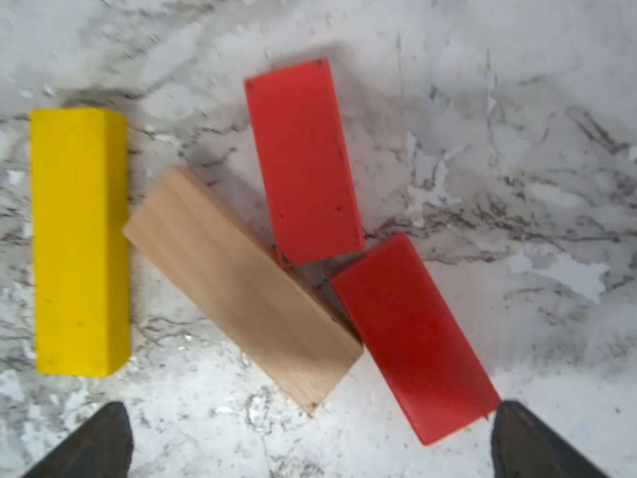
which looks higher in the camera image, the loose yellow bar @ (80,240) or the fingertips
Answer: the loose yellow bar @ (80,240)
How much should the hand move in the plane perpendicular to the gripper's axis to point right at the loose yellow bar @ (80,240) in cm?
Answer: left 8.1 centimeters; up 2.0 centimeters
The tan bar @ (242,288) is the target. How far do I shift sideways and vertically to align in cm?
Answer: left 2.1 centimeters; up 0.9 centimeters
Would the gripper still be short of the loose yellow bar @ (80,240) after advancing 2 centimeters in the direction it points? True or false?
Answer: true
